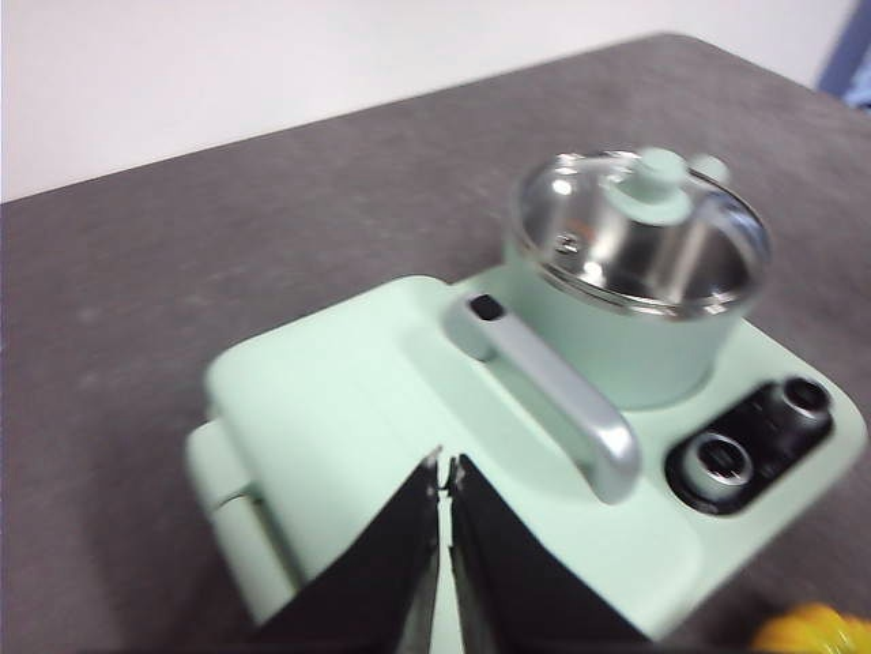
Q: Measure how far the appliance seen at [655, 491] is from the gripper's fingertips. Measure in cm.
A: Around 22.3 cm to the appliance seen at [655, 491].
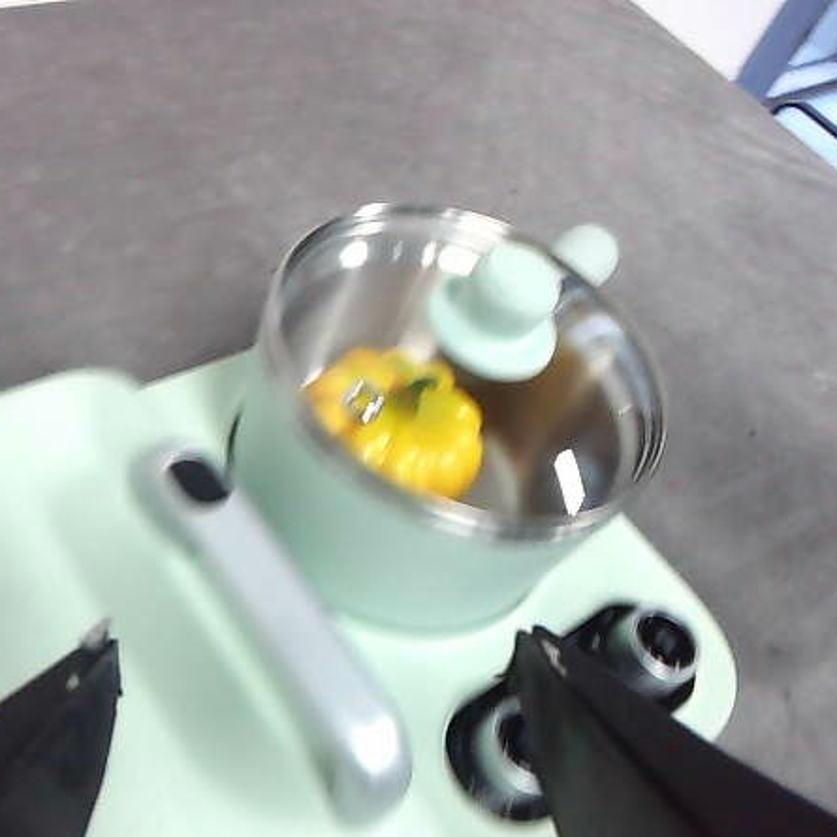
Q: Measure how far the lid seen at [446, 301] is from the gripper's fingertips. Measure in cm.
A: Around 20.7 cm to the lid seen at [446, 301].
